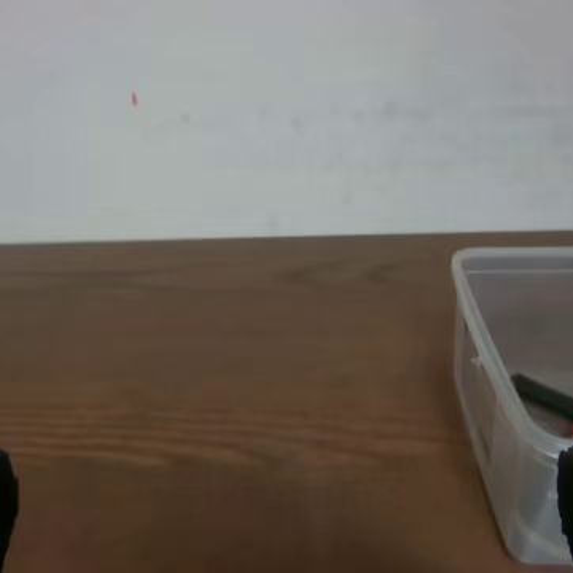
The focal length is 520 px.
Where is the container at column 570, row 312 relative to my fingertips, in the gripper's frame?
20.1 centimeters to the right, 11.8 centimeters down, 27.4 centimeters forward.
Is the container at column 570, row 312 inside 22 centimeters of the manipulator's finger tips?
No.
